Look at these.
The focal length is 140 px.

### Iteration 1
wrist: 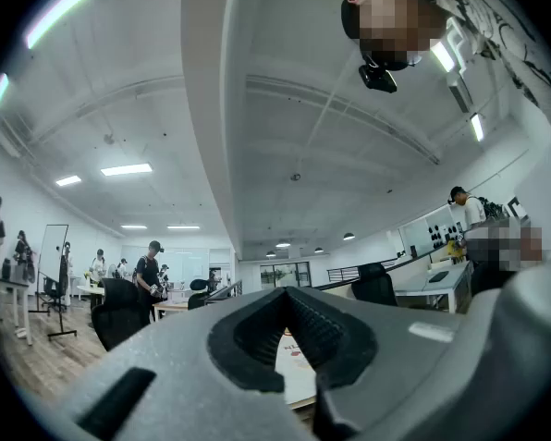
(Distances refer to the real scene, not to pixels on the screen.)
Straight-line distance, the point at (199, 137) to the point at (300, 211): 472 centimetres.
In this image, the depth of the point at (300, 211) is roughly 536 centimetres.

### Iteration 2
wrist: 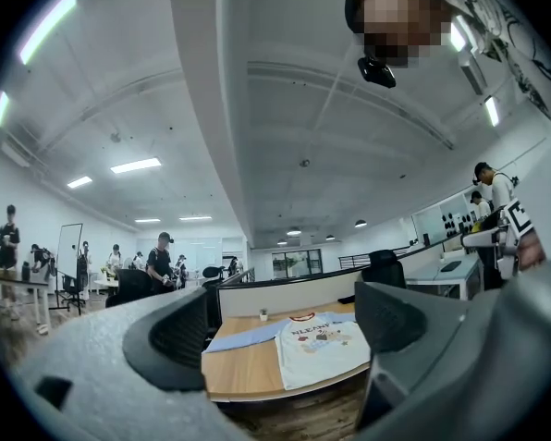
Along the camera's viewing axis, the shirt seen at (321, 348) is 48 centimetres out.
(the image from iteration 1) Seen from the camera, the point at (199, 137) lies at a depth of 89 centimetres.
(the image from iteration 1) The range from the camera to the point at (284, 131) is 238 centimetres.

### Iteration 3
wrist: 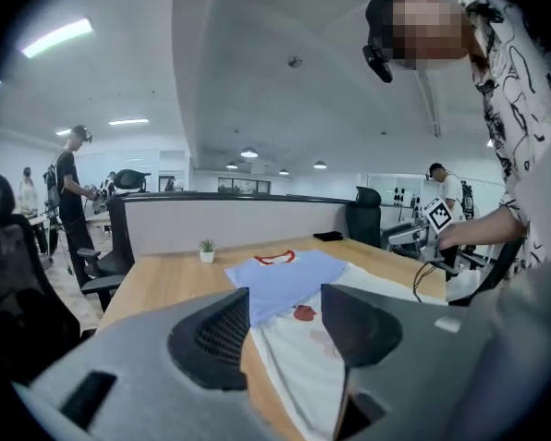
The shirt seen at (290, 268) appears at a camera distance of 50 centimetres.
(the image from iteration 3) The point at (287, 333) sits 24 centimetres from the camera.
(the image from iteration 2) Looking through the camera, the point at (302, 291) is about 112 centimetres away.
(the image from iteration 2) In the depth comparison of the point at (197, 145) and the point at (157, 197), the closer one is the point at (197, 145).
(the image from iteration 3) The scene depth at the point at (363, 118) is 304 centimetres.
